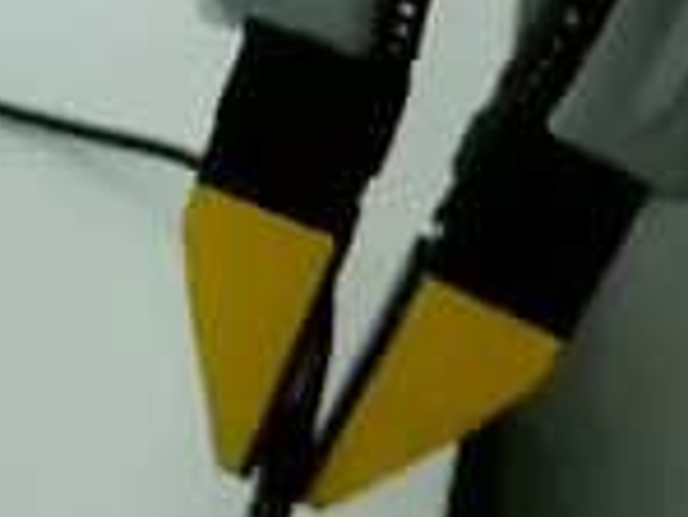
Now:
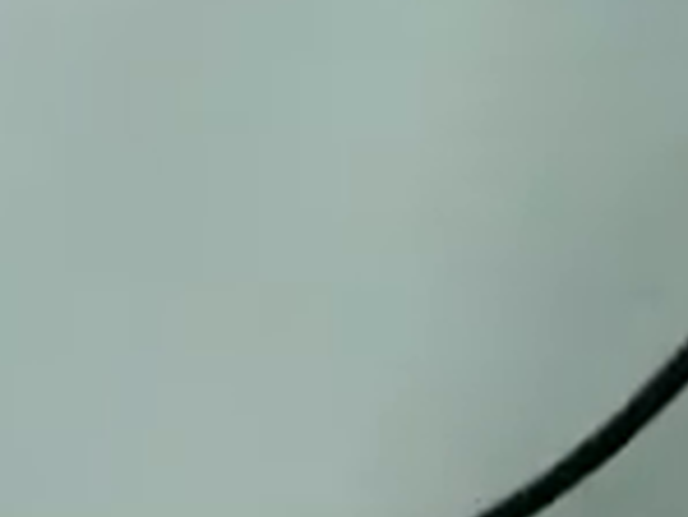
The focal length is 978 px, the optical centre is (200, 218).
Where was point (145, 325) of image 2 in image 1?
out of view
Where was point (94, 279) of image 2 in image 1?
out of view
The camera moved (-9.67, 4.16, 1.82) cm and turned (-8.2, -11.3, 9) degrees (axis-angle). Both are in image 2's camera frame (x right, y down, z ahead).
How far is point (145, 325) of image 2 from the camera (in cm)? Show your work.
Match in image 1: out of view, so can't triangulate
Depth ~ 26.8 cm
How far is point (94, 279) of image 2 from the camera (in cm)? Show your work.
Match in image 1: out of view, so can't triangulate
Depth ~ 28.2 cm
